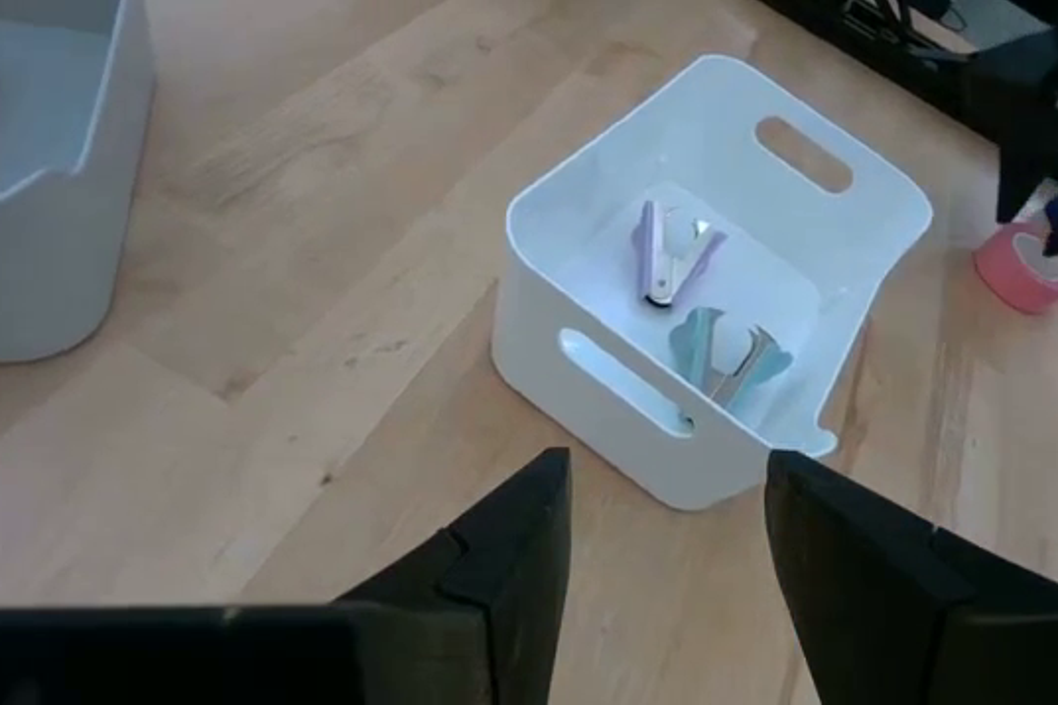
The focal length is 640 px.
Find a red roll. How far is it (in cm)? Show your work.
Position in the image: (1023, 274)
Edges: (1001, 228), (1042, 309)
Apparent span = √((1042 - 1001)² + (309 - 228)²) = 91 px
Actual span ≈ 6.1 cm
Depth = focal length × actual span / apparent span = 640 × 6.1 / 91 = 42.9 cm
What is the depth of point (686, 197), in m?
0.37
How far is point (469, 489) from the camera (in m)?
0.25
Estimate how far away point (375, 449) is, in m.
0.24
